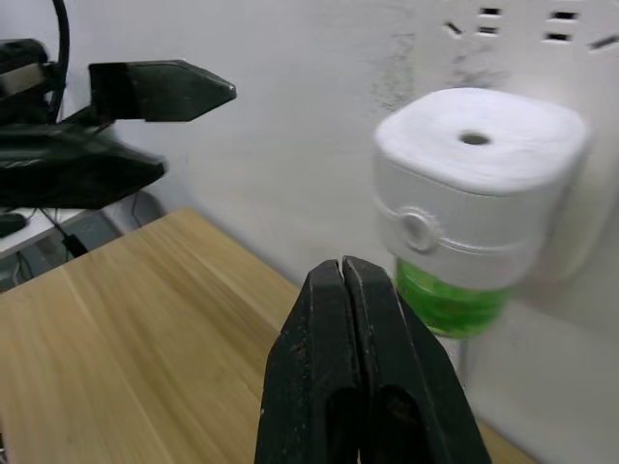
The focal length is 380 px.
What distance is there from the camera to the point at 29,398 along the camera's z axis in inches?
14.00

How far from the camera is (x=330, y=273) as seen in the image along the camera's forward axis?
0.277 feet

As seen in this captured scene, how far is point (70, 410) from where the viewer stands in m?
0.34

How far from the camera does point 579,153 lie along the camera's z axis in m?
0.12

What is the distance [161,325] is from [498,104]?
383 millimetres

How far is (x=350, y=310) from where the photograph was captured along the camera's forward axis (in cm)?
7.4

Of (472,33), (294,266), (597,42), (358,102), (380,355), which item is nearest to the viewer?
(380,355)

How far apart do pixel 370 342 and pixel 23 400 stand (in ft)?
1.39

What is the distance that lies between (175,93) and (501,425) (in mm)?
327

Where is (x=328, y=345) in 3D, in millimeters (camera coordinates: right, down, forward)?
(3, 19, 65)

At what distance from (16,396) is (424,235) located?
41.9 cm

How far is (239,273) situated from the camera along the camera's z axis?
46.6 cm

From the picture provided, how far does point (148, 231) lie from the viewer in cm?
57.3

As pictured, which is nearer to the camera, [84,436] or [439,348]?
[439,348]

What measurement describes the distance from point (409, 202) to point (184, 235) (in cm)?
46.9

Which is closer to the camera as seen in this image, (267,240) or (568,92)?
(568,92)

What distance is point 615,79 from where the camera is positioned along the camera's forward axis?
0.12 meters

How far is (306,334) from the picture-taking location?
0.07 metres

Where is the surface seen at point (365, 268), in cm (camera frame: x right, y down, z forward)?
(1.3, 0.8, 8.5)

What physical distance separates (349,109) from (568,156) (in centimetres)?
16.2

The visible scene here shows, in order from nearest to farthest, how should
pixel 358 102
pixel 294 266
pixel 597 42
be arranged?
pixel 597 42 < pixel 358 102 < pixel 294 266

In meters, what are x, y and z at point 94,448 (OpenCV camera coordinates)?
(-0.175, 0.177, 0.308)

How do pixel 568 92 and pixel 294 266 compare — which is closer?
pixel 568 92
